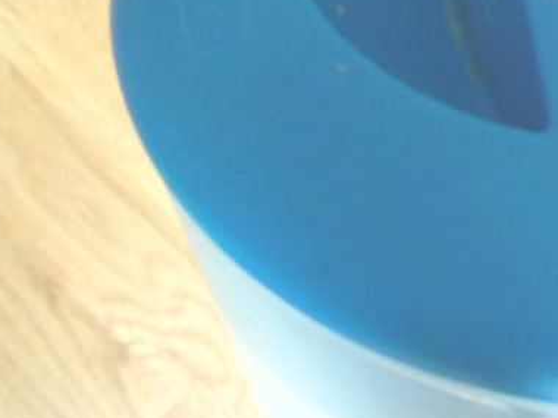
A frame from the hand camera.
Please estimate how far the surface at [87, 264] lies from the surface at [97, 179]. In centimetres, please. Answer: About 3.5 cm
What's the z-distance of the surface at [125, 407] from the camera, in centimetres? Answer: About 38.5 cm
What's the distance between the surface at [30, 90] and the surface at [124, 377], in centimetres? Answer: About 12.5 cm
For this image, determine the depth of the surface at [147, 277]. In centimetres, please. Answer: About 37.9 cm
